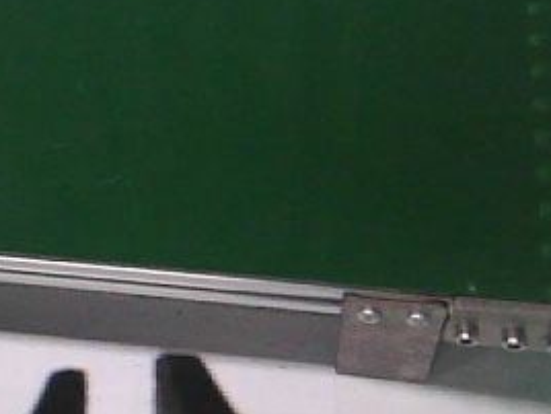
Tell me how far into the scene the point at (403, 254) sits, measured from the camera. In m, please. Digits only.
0.349
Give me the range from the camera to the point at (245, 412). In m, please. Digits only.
0.389
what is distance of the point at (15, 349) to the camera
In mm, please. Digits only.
398
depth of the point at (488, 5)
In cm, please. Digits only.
40.1
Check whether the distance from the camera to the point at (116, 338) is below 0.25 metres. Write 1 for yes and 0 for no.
0
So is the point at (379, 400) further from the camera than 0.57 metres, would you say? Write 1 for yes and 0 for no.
0
